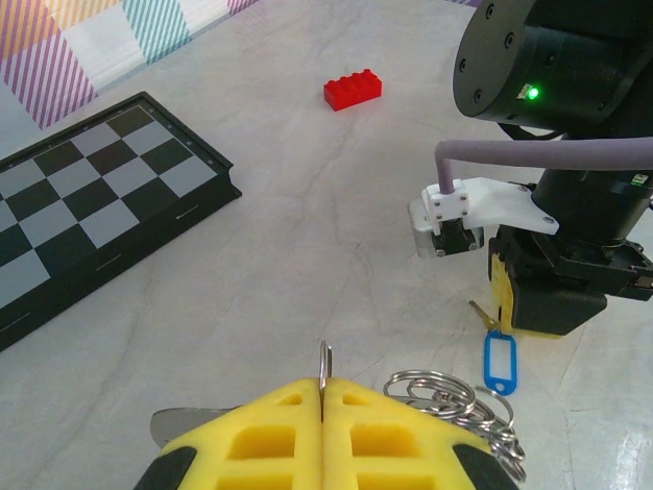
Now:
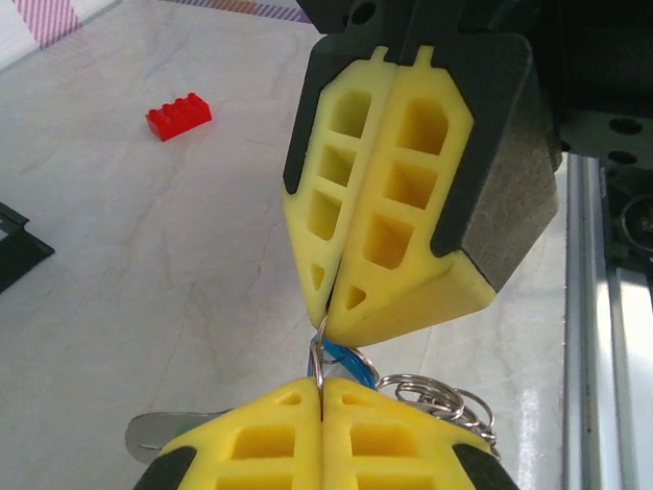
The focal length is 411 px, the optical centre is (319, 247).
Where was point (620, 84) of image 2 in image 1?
moved
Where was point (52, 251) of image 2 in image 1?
[240, 194]
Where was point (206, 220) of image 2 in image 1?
[372, 189]
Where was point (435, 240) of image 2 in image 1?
moved
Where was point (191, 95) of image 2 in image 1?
[366, 71]
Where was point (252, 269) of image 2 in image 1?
[413, 241]
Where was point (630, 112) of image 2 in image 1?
moved
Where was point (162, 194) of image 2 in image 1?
[333, 159]
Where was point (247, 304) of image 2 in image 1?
[406, 272]
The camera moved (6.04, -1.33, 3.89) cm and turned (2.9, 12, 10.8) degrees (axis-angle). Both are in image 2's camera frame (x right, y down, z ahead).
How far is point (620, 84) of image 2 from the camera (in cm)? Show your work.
Match in image 1: it moved, so can't triangulate
Depth by eye ≈ 8.9 cm
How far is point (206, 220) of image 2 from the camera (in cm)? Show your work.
Match in image 1: (372, 189)
Lens distortion: small
Without the rotation = (372, 189) rotated by (-2.9, -12, -10.8) degrees = (276, 209)
Disparity in x = 276 - 206 = 70 px
Pixels from centre = 276 - 319 = -43 px
Depth = (focal length · move right - pixels from centre · move ahead) / disparity = (411 · 6.04 - (-43) · 3.89) / 70 = (2482.44 - (-167.27)) / 70 = 2649.71 / 70 = 37.9 cm
